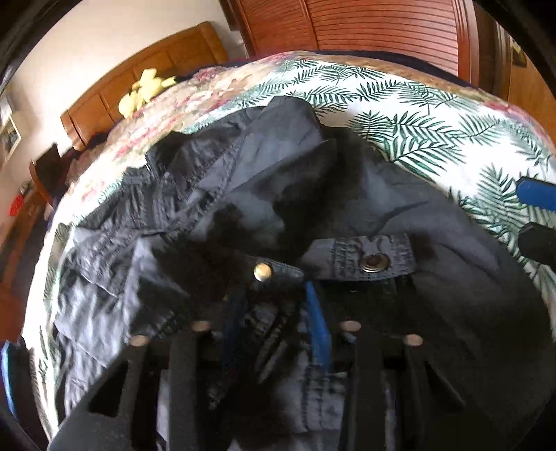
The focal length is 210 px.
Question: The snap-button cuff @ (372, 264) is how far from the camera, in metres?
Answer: Roughly 0.114m.

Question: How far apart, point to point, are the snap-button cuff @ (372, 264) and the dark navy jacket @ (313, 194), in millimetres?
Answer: 77mm

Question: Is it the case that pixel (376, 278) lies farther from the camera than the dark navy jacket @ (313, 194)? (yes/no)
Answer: No

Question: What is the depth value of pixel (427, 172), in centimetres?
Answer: Somewhere near 17.7cm.

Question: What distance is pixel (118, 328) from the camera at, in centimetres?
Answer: About 14.6cm from the camera.

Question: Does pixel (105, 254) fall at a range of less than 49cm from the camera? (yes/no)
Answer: Yes

